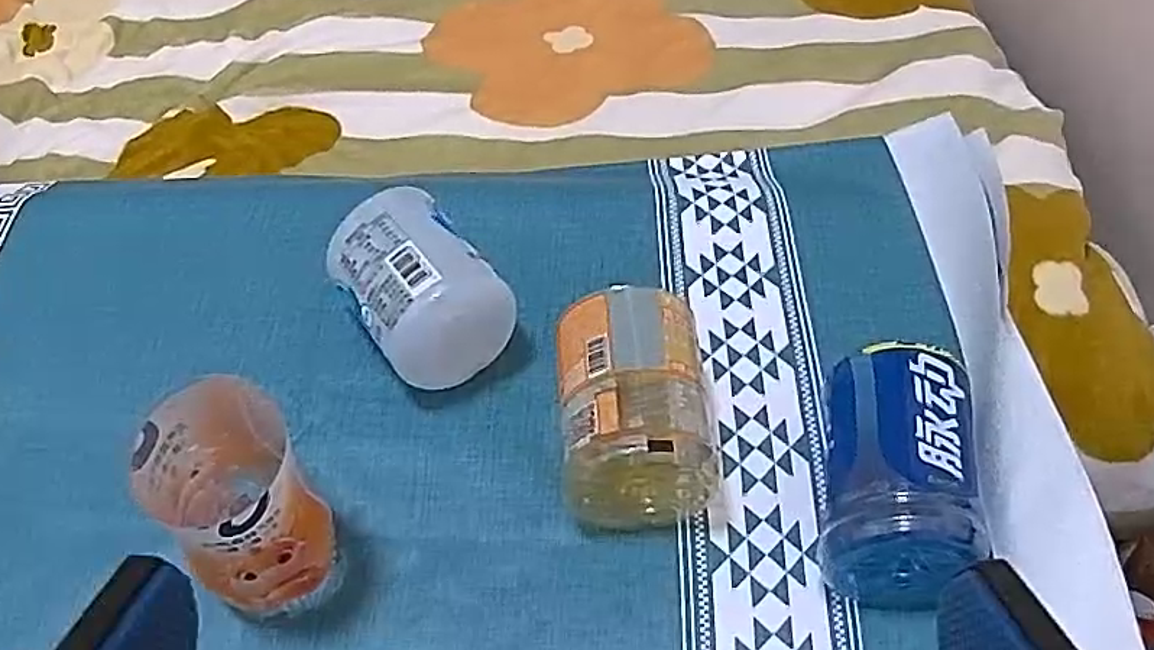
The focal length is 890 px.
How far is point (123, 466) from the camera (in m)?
0.375
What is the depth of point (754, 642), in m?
0.321
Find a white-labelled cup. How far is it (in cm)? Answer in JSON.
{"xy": [420, 307], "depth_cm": 35.9}
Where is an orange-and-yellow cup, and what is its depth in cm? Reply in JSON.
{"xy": [638, 410], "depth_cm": 32.2}
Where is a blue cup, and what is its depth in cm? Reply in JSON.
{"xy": [901, 472], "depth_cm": 29.9}
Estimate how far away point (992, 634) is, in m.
0.091
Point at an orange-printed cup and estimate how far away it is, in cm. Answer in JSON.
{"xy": [236, 495], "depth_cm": 27.7}
